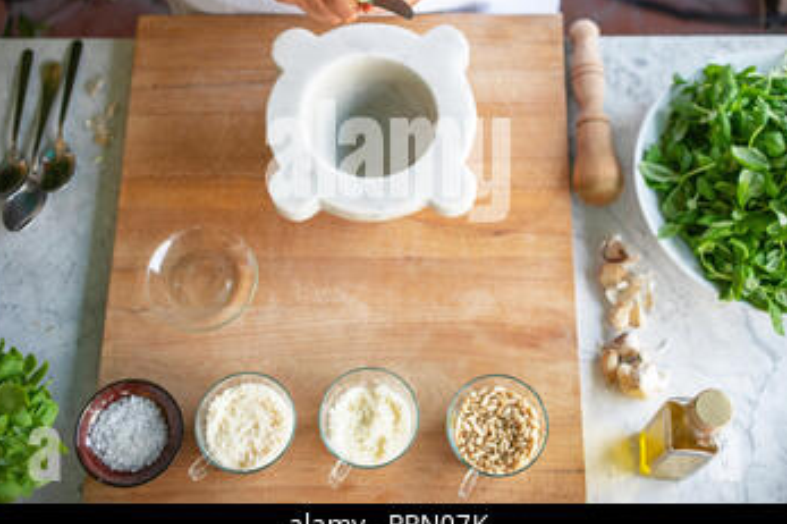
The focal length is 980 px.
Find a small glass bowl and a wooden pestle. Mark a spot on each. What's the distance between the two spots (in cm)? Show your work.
Small glass bowl: at (454, 416), depth: about 91.8 cm
Wooden pestle: at (593, 121), depth: about 101.5 cm
Gap across the image: about 32.1 cm
Depth gap = 101.5 - 91.8 = 9.7 cm
Distance = sqrt(gap across the image^2 + depth gap^2) = sqrt(32.1^2 + 9.7^2) = 33.5 cm
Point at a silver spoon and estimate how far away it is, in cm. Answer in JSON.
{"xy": [32, 182], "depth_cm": 104.4}
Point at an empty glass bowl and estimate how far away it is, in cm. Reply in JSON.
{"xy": [200, 277], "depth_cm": 98.7}
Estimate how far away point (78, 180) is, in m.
1.049
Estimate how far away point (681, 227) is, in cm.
94.7
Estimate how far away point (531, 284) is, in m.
0.976
